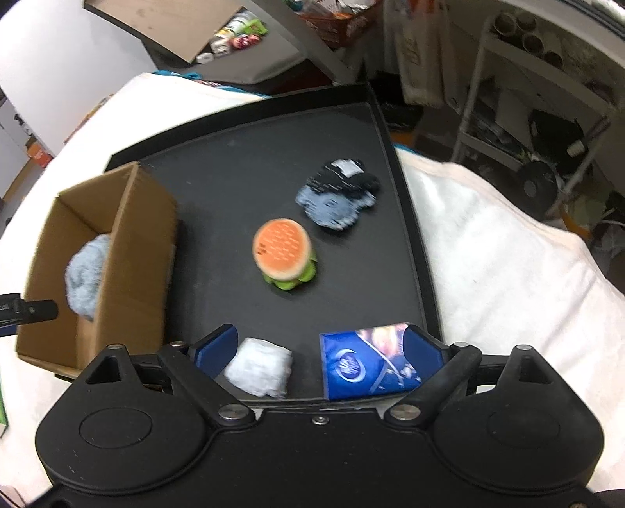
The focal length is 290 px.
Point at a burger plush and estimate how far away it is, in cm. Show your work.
Pixel: (283, 253)
Edges: (268, 221), (298, 284)
Span in pixels = √((298 - 268)² + (284 - 221)²) = 70 px
True span ≈ 6.2 cm
Distance from the camera = focal length · true span / span in pixels = 290 · 6.2 / 70 = 25.7 cm
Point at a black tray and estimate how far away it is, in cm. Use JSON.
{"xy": [235, 168], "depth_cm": 32.5}
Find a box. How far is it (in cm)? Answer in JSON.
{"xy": [124, 203], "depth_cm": 20.4}
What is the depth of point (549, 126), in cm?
43.7
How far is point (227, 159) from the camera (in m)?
0.335
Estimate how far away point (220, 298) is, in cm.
25.8
